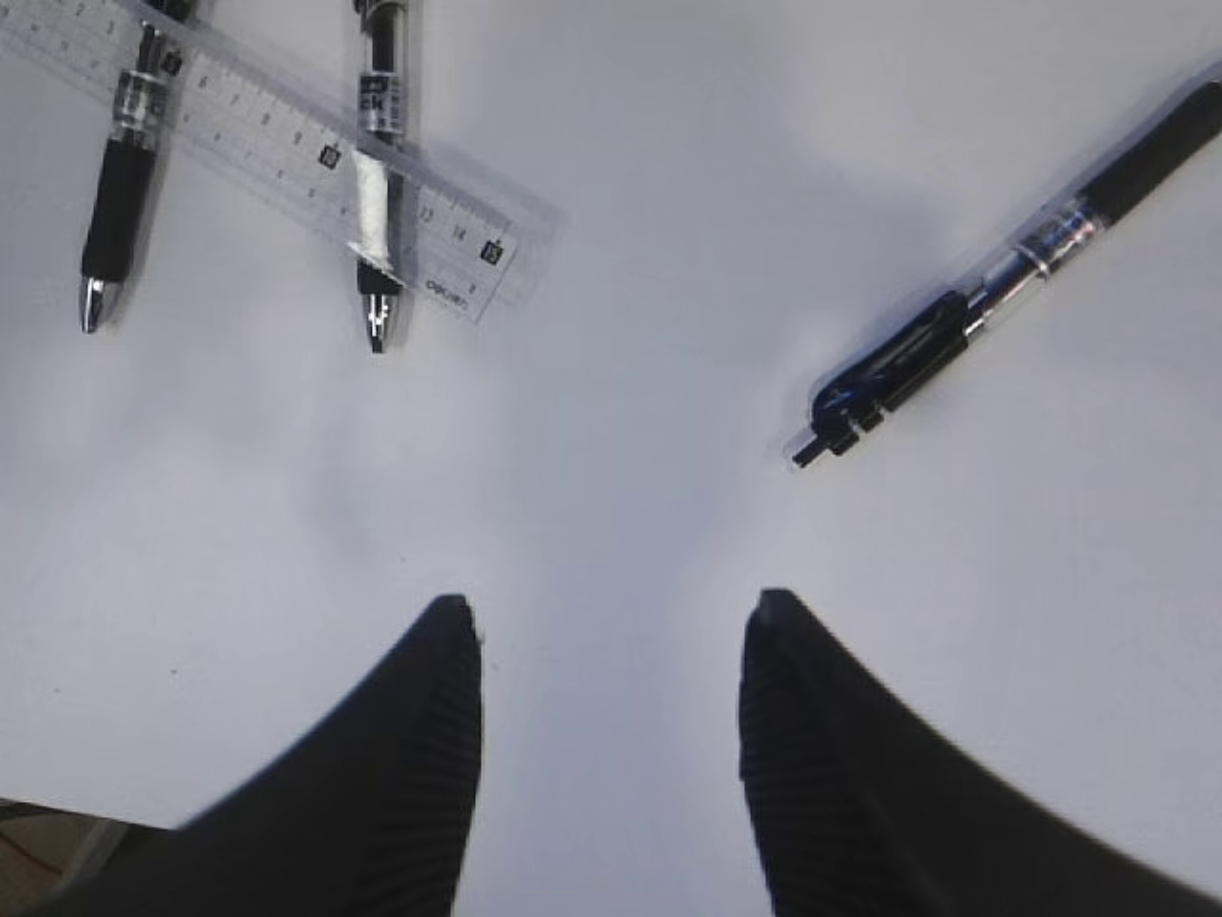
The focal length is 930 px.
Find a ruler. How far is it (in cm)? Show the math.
Pixel: (294, 151)
Edges: (233, 180), (293, 81)
Size in pixels = sqrt((293 - 233)^2 + (180 - 81)^2) = 116 px
Physical size: about 3.2 cm
Depth = focal length * physical size / size in pixels = 930 * 3.2 / 116 = 25.7 cm
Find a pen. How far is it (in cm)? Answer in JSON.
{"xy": [142, 94], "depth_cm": 25.4}
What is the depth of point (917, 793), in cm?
7.4
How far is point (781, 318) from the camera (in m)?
0.246
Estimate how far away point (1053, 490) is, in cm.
24.1
